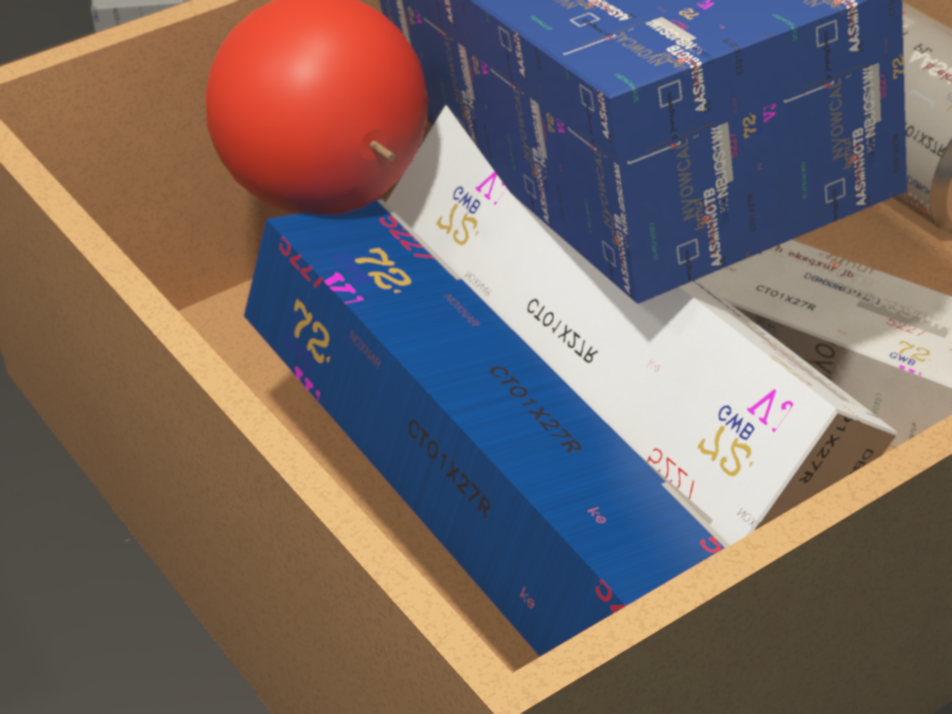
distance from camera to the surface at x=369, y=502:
57 cm
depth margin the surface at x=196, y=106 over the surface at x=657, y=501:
12 cm
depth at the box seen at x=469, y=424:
49 cm
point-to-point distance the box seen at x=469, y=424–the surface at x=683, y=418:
6 cm
